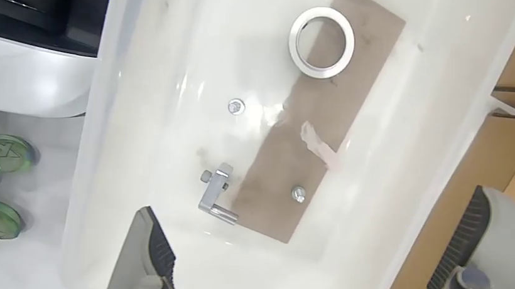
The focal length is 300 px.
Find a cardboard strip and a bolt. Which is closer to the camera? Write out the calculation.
Cardboard strip: at (374, 39), depth ≈ 23.9 cm
Bolt: at (299, 194), depth ≈ 27.1 cm
Compare the depths: 23.9 < 27.1
Closer: cardboard strip
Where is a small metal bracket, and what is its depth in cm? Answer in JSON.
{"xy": [216, 194], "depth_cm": 23.5}
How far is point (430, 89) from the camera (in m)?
0.26
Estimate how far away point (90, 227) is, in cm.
17.7
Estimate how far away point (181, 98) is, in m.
0.23
